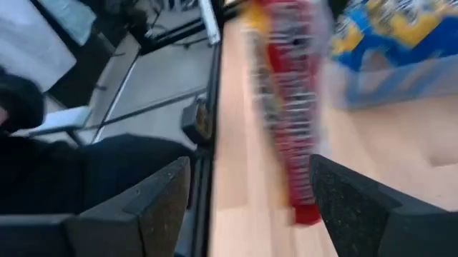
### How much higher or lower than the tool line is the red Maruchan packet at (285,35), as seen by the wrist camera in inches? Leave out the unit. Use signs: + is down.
-2.3

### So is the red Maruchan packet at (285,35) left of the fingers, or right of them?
right

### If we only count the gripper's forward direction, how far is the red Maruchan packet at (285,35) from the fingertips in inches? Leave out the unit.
1.7

